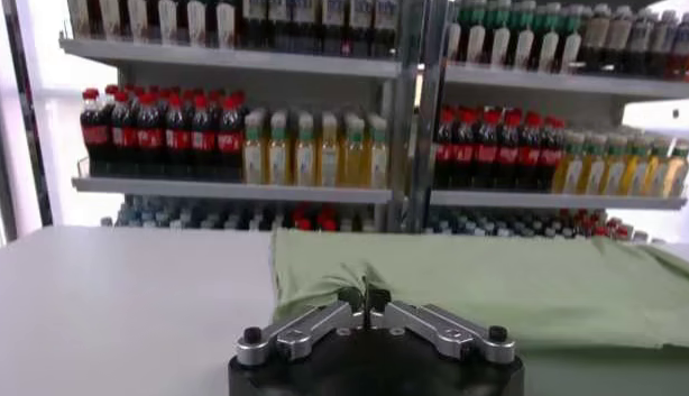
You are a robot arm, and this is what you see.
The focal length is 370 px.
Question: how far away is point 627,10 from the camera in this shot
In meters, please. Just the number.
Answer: 1.089

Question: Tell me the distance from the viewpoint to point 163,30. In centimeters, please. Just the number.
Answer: 97.3

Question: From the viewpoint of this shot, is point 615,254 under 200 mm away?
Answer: No

